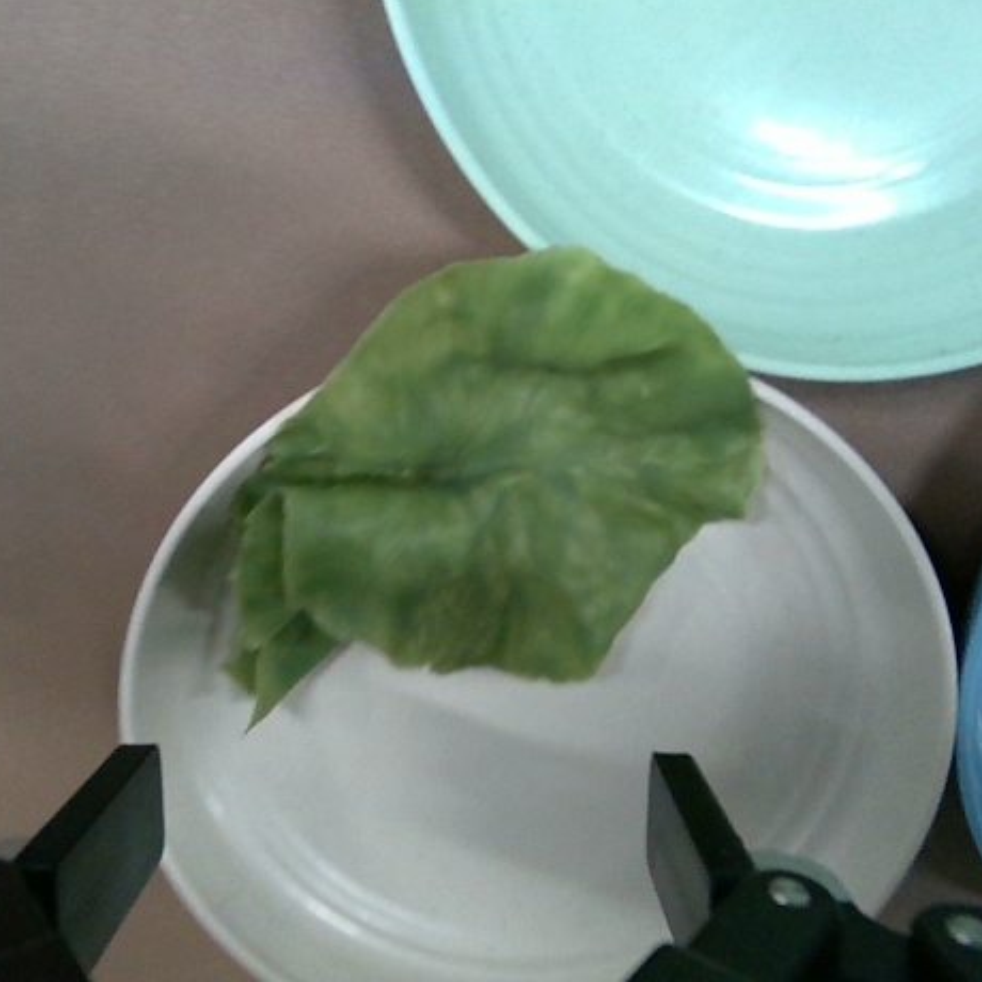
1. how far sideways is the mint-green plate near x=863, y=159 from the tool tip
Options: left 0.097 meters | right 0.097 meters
right 0.097 meters
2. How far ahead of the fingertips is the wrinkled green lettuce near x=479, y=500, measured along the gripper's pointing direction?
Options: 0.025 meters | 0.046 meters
0.025 meters
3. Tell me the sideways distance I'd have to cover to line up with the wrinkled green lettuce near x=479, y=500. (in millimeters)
Right 15 millimeters.
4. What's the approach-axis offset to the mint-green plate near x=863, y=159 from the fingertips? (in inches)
0.9 inches.
